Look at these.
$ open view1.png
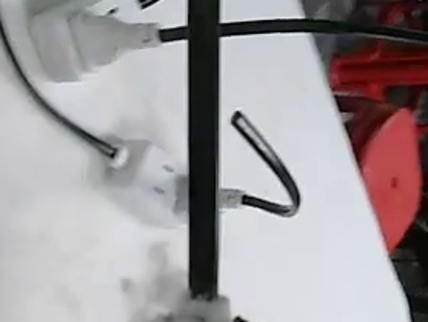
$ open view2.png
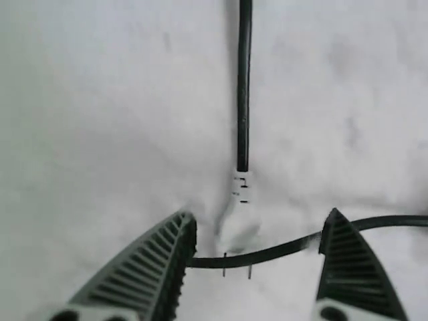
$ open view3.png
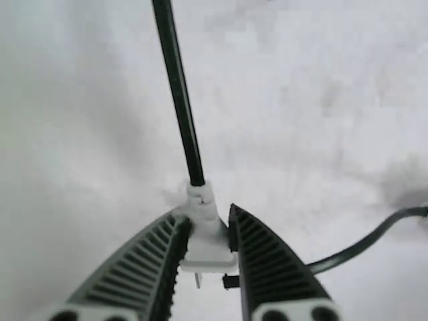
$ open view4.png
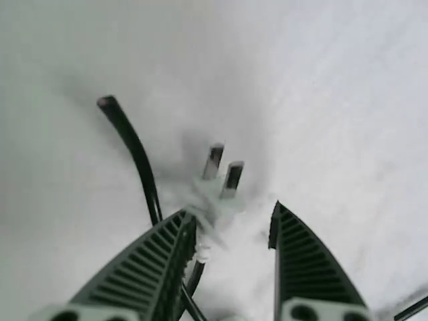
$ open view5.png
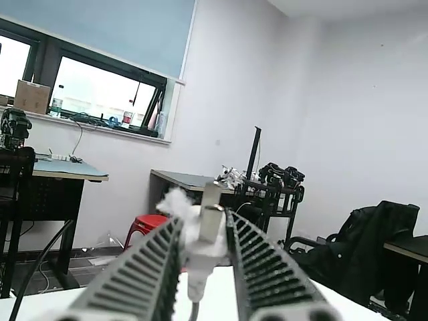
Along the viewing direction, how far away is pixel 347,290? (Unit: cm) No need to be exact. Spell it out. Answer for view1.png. Fifty-five centimetres.
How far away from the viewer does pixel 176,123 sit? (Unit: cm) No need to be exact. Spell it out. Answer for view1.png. Thirty-seven centimetres.
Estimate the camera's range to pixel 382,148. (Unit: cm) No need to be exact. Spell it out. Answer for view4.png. Thirteen centimetres.
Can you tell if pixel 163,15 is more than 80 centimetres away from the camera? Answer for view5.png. Yes.
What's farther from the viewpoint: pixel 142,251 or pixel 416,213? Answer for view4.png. Pixel 416,213.
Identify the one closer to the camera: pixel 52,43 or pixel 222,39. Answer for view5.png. Pixel 52,43.
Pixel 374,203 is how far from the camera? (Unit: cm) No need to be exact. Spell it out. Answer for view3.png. Nineteen centimetres.
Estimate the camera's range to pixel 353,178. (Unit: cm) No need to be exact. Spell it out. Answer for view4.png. Thirteen centimetres.
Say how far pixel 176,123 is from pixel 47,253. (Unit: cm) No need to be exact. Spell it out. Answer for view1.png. Ten centimetres.
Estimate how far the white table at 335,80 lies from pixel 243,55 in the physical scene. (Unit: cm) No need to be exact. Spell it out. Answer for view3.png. Five centimetres.
